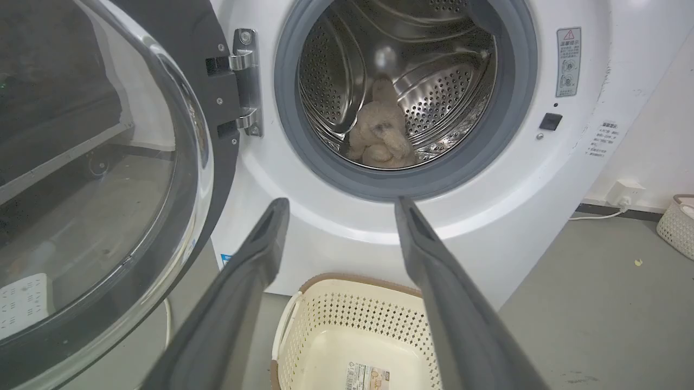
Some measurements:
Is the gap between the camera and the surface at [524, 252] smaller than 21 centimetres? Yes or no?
no
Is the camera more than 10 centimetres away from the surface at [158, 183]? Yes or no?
yes
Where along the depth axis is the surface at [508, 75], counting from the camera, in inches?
13.2 inches
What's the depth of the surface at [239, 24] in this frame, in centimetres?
32.2 centimetres
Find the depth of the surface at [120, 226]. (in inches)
10.8 inches
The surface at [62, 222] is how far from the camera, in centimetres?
23.6 centimetres
